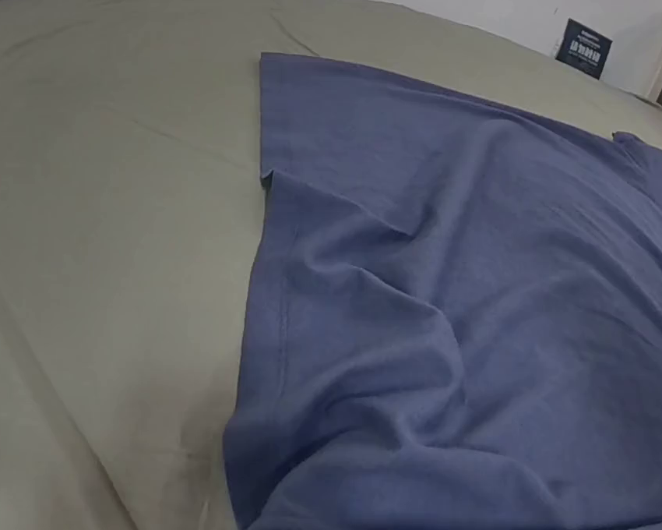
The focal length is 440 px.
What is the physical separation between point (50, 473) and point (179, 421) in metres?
0.06

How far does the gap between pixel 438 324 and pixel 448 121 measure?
25.7 centimetres

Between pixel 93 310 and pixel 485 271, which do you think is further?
pixel 485 271

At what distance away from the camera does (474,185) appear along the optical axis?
321 mm

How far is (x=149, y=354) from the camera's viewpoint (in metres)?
0.18

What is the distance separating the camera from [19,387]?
15.4 cm

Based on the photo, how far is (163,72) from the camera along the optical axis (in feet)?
1.27

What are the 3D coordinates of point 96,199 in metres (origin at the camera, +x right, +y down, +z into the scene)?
(-0.138, -0.046, 0.244)

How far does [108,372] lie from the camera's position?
171mm

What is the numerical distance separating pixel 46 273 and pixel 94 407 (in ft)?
0.28

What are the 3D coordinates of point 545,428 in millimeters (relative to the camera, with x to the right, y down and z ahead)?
(112, 74, 201)

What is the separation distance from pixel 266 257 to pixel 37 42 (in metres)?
0.48

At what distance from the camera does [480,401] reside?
20.0cm

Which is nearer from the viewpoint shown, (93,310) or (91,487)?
(91,487)

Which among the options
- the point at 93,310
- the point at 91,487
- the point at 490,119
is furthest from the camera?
the point at 490,119

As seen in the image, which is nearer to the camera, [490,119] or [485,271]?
[485,271]

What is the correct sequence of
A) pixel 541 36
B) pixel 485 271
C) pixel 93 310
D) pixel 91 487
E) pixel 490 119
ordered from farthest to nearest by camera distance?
pixel 541 36 → pixel 490 119 → pixel 485 271 → pixel 93 310 → pixel 91 487

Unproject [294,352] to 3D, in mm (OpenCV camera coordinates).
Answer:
(-16, 38, 190)

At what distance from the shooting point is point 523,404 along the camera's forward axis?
0.672 ft

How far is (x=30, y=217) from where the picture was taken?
0.735 ft

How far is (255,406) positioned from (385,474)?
0.199 ft

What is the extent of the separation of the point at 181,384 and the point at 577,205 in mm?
345

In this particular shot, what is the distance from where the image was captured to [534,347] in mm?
233
